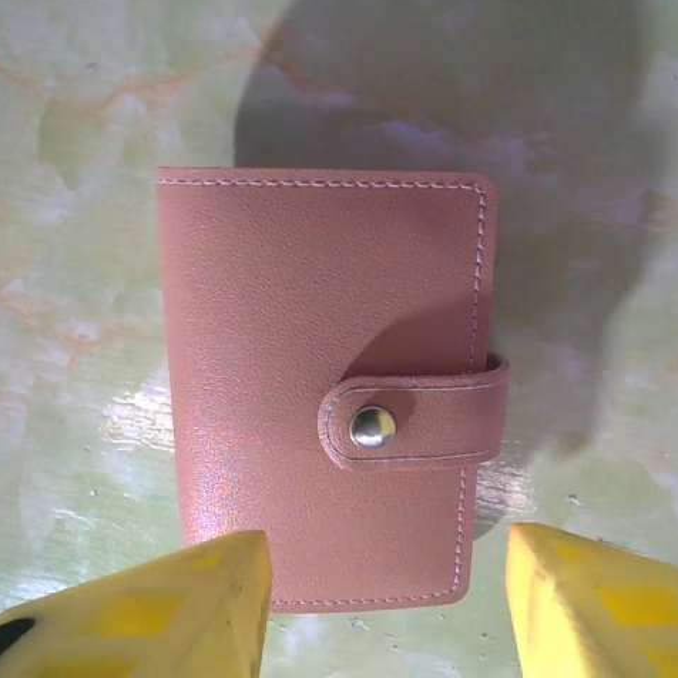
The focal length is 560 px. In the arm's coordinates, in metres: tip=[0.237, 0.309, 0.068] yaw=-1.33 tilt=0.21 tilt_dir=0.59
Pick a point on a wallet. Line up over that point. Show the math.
Wallet: at (325, 379)
Going straight down, the gripper lands at: (397, 469)
Error right in the image ≈ -0.015 m
Error up in the image ≈ 0.021 m
Image right, in the arm's axes = (cos(yaw), sin(yaw)) = (cos(-1.33), sin(-1.33)) = (0.238, -0.971)
Image up, in the arm's axes = (-sin(yaw), cos(yaw)) = (0.971, 0.238)
Move = error right × image right + error up × image up = -0.015 × (0.238, -0.971) + 0.021 × (0.971, 0.238) = (0.017, 0.020) m
Goal = tip + move = (0.237, 0.309) + (0.017, 0.020) = (0.254, 0.329) m
Distance to move = √(0.017² + 0.020²) = 0.026 m
Already lined up (within 0.02 m)? 0.026 ≥ 0.02, so no
